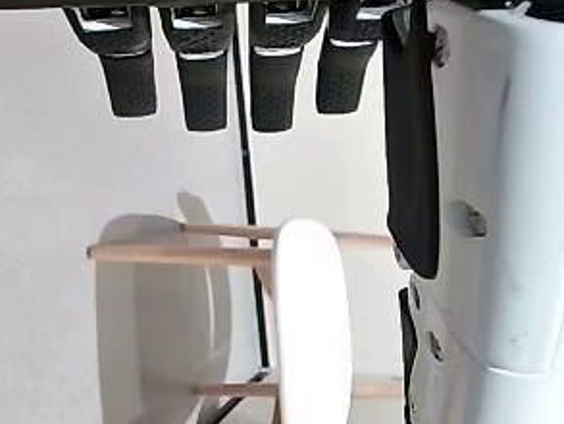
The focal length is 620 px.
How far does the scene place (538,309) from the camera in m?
0.077

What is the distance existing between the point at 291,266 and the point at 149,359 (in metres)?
0.418

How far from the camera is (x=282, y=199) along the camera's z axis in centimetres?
165.4

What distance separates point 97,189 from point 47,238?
0.143m

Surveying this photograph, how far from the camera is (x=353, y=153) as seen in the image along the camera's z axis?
1.572 metres

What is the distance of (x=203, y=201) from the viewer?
140.1cm

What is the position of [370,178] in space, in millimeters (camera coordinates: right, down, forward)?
(218, -83, 1572)

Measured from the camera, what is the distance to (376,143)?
1.550 m

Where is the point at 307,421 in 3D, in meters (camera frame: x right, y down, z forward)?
(0.034, 0.304, 0.938)

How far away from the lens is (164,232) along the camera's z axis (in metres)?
1.241

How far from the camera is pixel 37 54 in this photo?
2.962ft

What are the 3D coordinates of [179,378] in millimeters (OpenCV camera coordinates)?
(-211, 341, 1290)

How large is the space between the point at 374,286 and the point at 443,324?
1376 mm

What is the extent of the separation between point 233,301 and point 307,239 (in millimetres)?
577

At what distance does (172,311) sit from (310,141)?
587 millimetres

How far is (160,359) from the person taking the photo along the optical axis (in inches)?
48.23

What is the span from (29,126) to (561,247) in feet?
3.010

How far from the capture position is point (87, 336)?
40.06 inches
